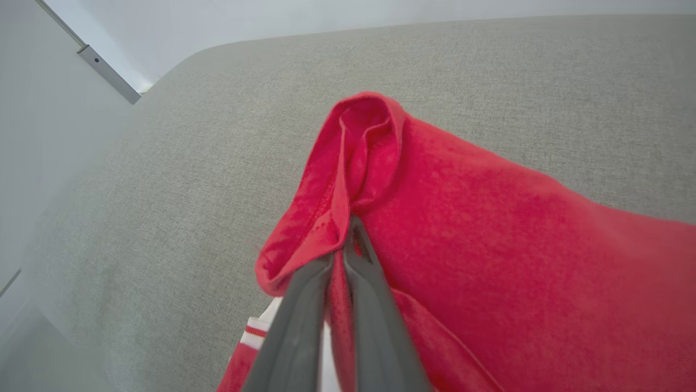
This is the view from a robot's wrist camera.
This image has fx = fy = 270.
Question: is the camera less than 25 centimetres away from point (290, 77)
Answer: No

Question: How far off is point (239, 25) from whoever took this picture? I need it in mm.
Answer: Roughly 598 millimetres

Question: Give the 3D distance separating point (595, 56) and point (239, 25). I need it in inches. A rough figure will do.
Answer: Roughly 26 inches

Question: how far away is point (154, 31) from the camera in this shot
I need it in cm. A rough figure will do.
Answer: Roughly 71 centimetres

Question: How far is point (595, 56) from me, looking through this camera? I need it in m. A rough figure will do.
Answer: Roughly 0.20 metres

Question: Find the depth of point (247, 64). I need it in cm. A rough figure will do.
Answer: Roughly 39 centimetres

